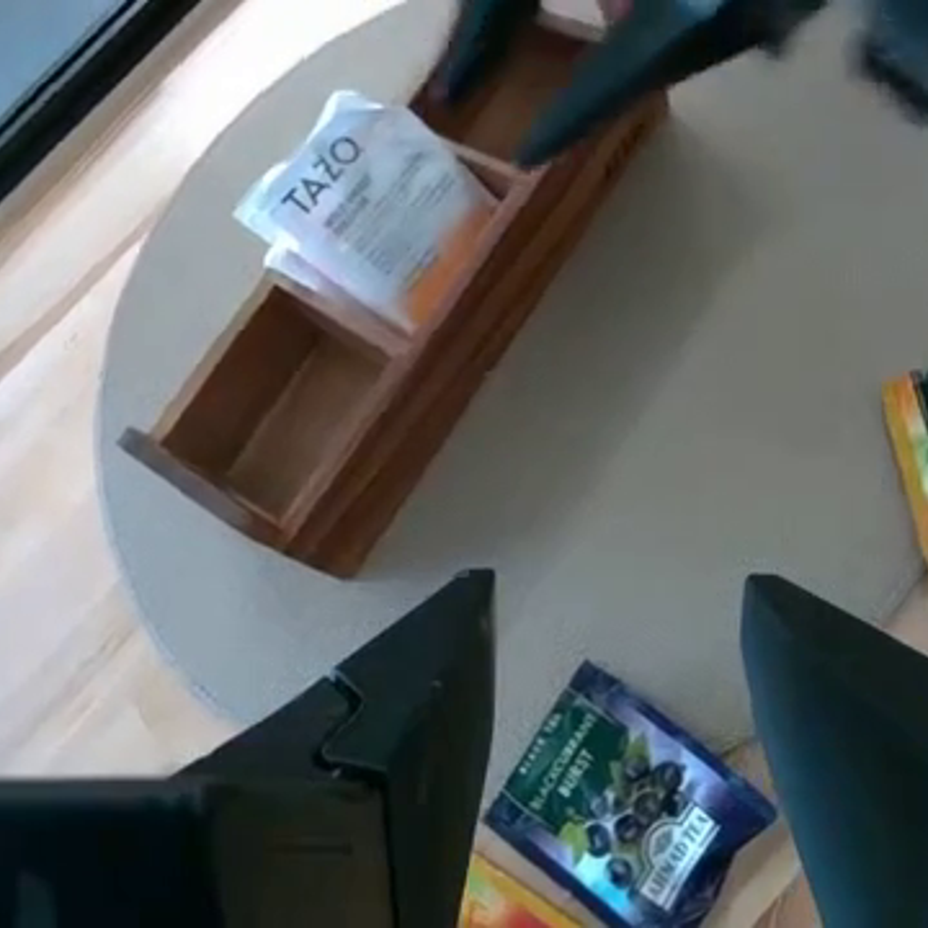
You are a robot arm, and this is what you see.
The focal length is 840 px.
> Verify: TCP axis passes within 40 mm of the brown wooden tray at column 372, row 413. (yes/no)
no
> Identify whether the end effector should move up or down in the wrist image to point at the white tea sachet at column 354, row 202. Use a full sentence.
To point right at the white tea sachet at column 354, row 202, the image-frame shift for the gripper is up.
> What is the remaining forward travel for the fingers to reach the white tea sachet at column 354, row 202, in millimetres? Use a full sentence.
The approach-axis offset between the TCP and the white tea sachet at column 354, row 202 is 222 mm.
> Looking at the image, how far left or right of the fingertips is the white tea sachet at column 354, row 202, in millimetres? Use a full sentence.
The off-center distance of the white tea sachet at column 354, row 202 from the gripper centerline is 85 mm left.
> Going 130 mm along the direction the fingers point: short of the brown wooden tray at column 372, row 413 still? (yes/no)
yes
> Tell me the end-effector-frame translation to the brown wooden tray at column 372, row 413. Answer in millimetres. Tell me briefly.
Move 75 mm left, 25 mm down and 182 mm forward.
